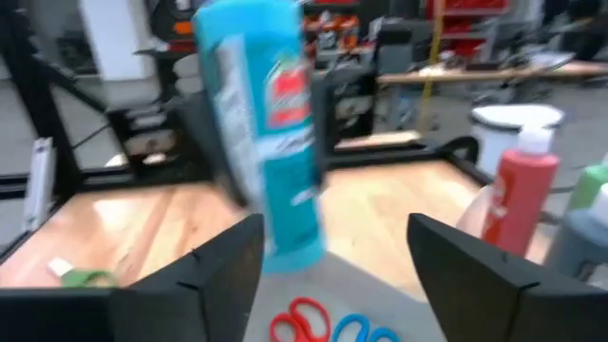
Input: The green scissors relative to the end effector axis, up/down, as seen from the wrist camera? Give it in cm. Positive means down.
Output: +18.7
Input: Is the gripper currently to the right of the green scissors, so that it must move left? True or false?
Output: True.
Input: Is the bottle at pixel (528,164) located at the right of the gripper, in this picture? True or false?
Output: True.
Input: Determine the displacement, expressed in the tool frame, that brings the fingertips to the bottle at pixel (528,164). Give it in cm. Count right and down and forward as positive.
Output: +20.8, +4.2, +18.9
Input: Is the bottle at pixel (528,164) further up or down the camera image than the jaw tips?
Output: Up.
